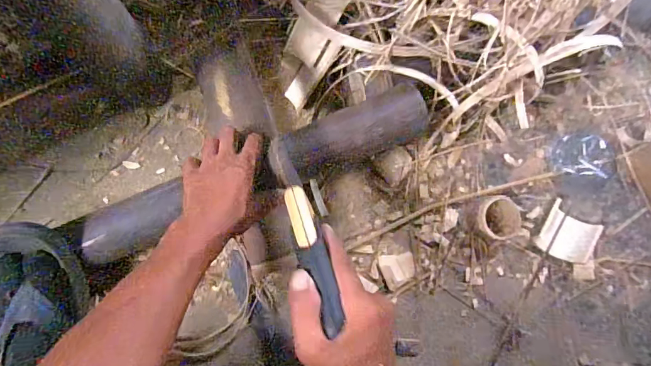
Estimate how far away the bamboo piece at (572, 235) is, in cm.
58.1
